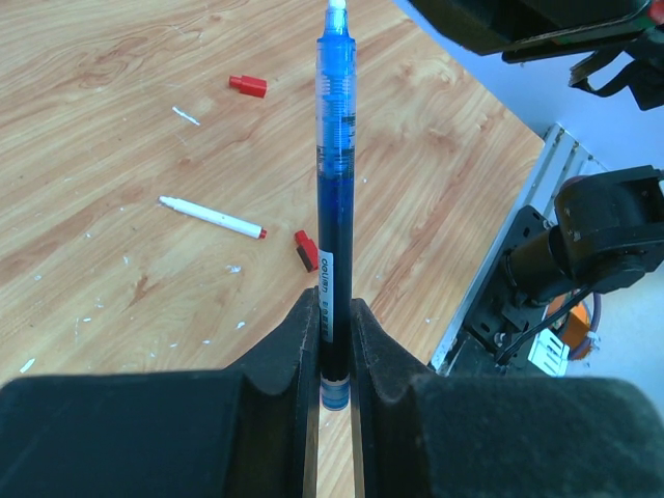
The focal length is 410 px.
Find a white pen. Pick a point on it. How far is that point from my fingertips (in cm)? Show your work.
Where the fingertips would meet: at (336, 303), depth ≈ 14.9 cm
White pen: at (183, 206), depth ≈ 30.3 cm
Ahead = object depth - fingertip depth = 30.3 - 14.9 = 15.4 cm
Right of the fingertips ≈ -11.6 cm
Down from the fingertips ≈ -5.3 cm
Straight-line distance = sqrt(ahead^2 + right^2 + down^2) = sqrt(15.4^2 + (-11.6)^2 + (-5.3)^2) = 20.0 cm
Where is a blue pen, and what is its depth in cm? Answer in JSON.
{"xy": [335, 64], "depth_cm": 9.0}
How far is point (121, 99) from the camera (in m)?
0.326
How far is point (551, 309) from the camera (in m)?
0.414
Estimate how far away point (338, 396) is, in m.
0.125
